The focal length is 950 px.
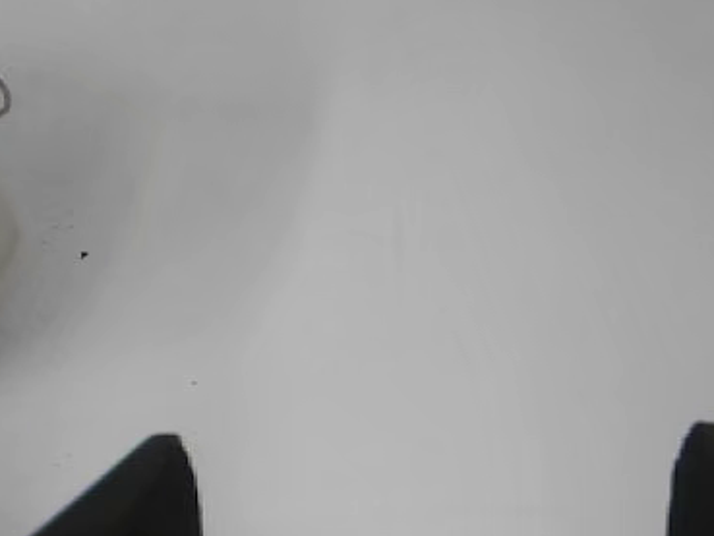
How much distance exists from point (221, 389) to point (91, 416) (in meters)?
0.049

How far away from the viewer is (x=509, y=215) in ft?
1.396

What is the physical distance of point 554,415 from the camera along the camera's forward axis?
1.175 ft

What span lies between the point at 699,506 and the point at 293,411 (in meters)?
0.271

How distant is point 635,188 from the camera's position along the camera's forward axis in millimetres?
432

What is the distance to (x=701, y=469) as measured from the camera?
10.4 centimetres

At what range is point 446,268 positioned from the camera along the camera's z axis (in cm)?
40.8

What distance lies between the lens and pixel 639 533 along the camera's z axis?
326mm

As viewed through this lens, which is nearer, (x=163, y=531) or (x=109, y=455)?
(x=163, y=531)

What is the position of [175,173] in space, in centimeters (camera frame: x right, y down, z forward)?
(-8.4, -4.4, 45.4)

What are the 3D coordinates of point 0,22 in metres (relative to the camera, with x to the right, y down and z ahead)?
(-0.186, -0.129, 0.532)

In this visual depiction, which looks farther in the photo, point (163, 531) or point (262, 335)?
point (262, 335)

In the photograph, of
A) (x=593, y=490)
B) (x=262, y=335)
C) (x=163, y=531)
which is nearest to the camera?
(x=163, y=531)

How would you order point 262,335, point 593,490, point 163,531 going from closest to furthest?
1. point 163,531
2. point 593,490
3. point 262,335

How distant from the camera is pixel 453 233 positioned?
421mm

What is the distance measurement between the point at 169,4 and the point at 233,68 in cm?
6.7

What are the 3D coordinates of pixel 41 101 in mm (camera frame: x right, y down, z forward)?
(-153, -81, 490)

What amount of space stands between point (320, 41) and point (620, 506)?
29.5 cm

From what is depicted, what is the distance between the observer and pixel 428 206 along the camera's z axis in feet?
1.417

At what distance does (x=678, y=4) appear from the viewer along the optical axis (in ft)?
1.697

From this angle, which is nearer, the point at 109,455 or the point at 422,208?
the point at 109,455

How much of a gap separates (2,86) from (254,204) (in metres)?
0.148

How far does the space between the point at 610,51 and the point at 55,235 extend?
0.289 m
